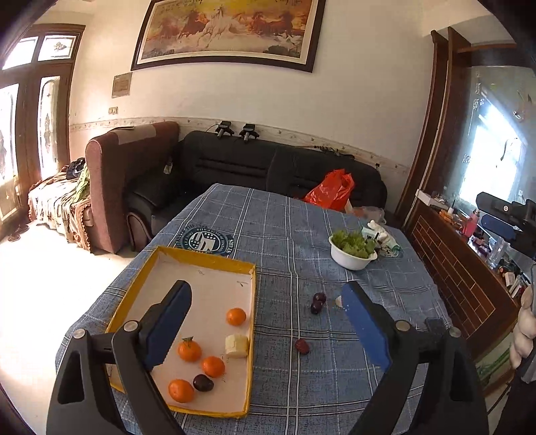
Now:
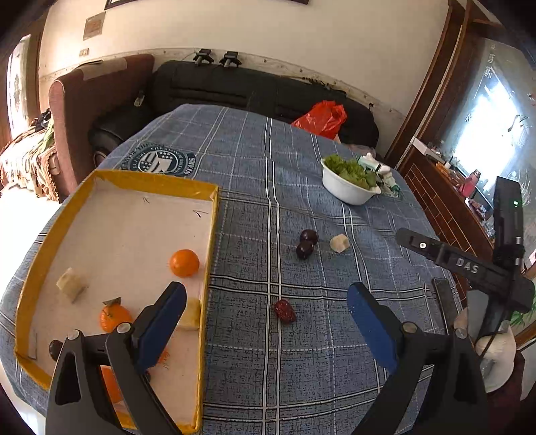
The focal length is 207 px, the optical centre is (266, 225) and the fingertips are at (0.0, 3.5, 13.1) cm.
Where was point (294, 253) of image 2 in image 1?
[309, 310]
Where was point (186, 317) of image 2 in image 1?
[239, 346]
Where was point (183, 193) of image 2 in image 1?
[229, 268]
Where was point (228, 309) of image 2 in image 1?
[265, 345]
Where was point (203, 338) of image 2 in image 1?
[252, 359]
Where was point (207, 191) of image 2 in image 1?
[247, 268]
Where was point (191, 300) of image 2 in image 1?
[243, 337]
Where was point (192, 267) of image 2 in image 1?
[242, 319]
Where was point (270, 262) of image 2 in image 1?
[292, 316]
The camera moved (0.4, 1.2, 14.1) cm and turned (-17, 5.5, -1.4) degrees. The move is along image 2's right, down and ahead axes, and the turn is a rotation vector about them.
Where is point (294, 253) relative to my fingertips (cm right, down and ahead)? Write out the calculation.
Match in image 1: (309, 310)
Lens distortion: too large to triangulate
Depth by eye ~ 30.4 cm
Right of the camera = (x - centre x) * depth / focal length = (294 - 266) * 30.4 / 207 = 4.1 cm
Down from the camera = (y - centre y) * depth / focal length = (253 - 225) * 30.4 / 207 = 4.1 cm
Offset = (right, down, depth) - fingertips = (4.1, 4.1, 30.4) - (0.0, 3.5, 13.1) = (4.1, 0.6, 17.3) cm
Between the fingers? no
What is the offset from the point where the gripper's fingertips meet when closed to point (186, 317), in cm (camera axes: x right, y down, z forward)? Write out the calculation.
Match in image 1: (239, 346)
Lens distortion: too large to triangulate
Depth by eye ~ 16.9 cm
Right of the camera ~ -7.6 cm
Down from the camera ~ 8.6 cm
Offset = (right, down, depth) - fingertips = (-7.6, 8.6, 16.9) - (0.0, 3.5, 13.1) = (-7.6, 5.1, 3.8) cm
Between the fingers? no
